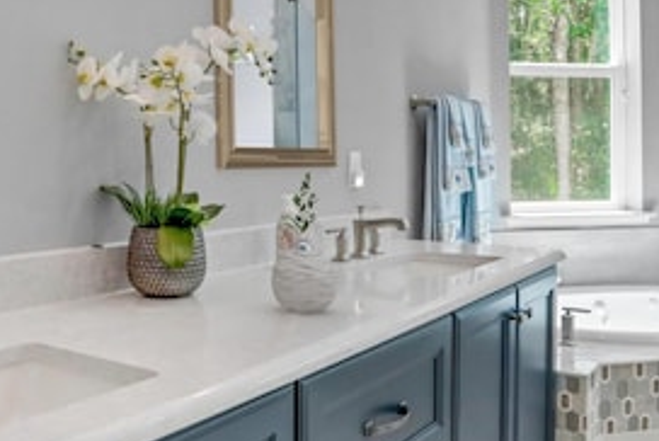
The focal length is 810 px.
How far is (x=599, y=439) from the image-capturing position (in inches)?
104

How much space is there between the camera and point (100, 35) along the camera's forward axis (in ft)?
5.17

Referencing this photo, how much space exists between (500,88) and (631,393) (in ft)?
5.18

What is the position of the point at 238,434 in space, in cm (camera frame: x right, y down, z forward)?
(-12, 27, 103)

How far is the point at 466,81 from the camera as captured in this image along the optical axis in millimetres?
3382

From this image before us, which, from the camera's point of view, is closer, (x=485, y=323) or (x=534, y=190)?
(x=485, y=323)

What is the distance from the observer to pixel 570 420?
2.49 metres

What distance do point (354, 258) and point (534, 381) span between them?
0.58 metres

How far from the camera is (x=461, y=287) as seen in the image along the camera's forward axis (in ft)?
5.64

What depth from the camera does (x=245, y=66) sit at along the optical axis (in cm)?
204

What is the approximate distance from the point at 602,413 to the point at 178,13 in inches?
71.4

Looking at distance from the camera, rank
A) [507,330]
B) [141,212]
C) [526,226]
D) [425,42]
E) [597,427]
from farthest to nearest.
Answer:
[526,226]
[425,42]
[597,427]
[507,330]
[141,212]

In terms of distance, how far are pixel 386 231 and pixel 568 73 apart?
1655mm

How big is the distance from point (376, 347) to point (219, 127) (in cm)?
80

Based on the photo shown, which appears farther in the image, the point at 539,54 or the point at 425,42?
the point at 539,54

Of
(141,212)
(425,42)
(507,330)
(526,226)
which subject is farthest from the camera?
(526,226)

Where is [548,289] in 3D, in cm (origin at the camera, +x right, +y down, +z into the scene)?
(60, 19, 233)

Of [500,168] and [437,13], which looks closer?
[437,13]

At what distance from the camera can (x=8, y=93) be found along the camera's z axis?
139 cm

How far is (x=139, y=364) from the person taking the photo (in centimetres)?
107

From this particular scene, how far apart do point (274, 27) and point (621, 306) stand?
226 centimetres

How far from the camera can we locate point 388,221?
2.23 meters

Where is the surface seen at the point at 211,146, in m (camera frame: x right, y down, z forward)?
(-0.29, -0.18, 1.93)
